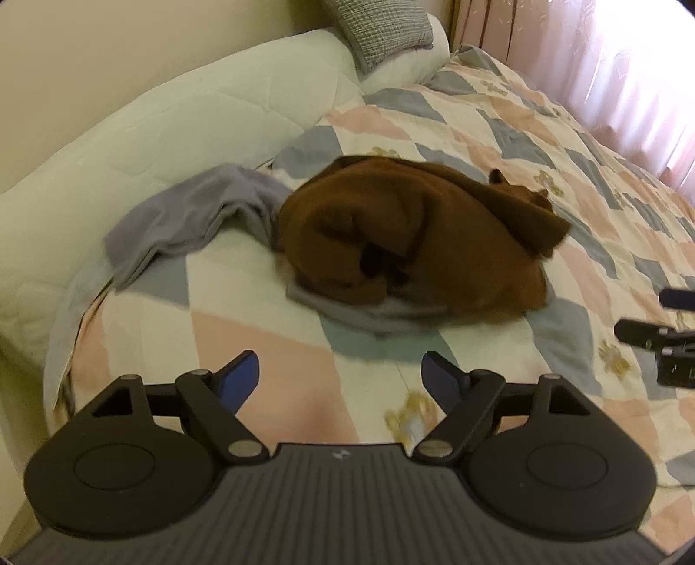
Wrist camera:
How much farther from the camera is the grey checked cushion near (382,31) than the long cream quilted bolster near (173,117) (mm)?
176 mm
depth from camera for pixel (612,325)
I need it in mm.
394 mm
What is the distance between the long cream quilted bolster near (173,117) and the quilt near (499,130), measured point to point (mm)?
591 mm
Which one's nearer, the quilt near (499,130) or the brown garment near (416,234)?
The brown garment
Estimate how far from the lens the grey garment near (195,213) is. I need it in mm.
304 mm
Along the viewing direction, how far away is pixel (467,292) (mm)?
261 mm
